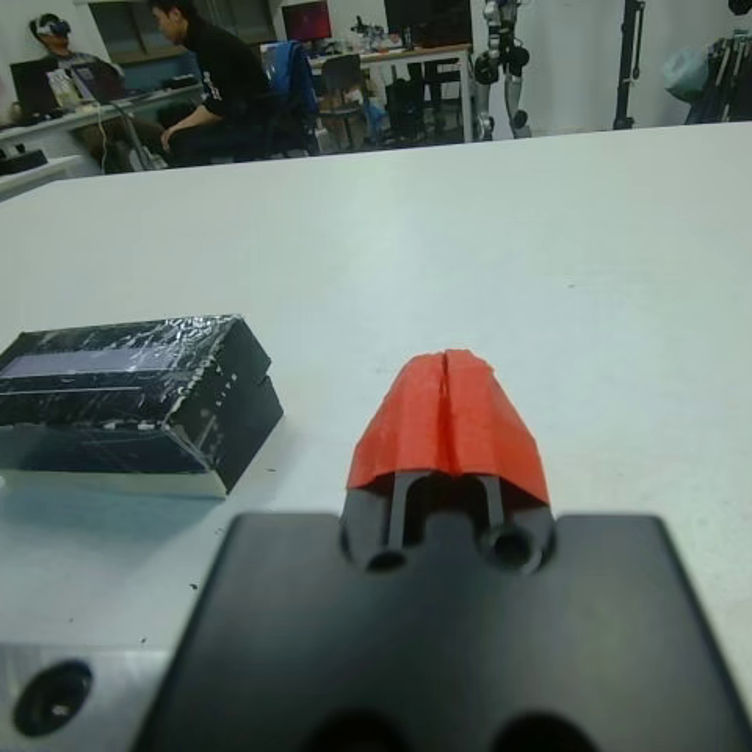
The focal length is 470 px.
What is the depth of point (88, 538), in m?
0.16
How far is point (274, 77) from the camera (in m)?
2.17
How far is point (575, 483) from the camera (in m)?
0.15
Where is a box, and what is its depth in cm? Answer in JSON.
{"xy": [113, 411], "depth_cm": 14.8}
